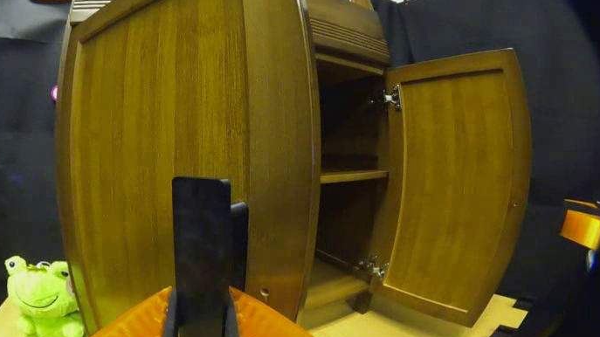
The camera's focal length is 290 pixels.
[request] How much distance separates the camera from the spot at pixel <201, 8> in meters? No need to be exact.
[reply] 0.14 m
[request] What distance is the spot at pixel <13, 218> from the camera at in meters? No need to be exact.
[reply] 0.38 m
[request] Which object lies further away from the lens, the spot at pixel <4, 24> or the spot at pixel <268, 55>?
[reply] the spot at pixel <4, 24>
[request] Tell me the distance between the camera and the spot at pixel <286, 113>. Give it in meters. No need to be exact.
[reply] 0.12 m
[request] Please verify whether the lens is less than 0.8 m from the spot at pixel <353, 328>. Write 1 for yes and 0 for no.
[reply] 1
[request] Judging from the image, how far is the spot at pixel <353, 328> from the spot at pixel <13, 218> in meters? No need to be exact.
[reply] 0.81 m
